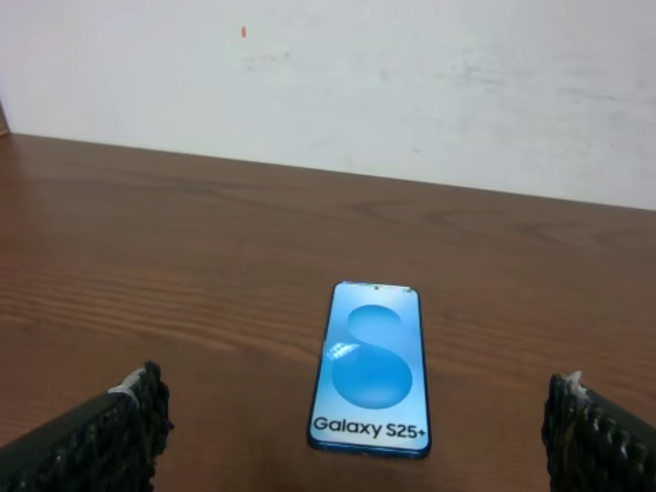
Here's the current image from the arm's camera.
In this image, is the phone narrower than 7 inches? Answer: Yes
Could you estimate how far the phone is from the camera, in inches? Answer: 11.1 inches
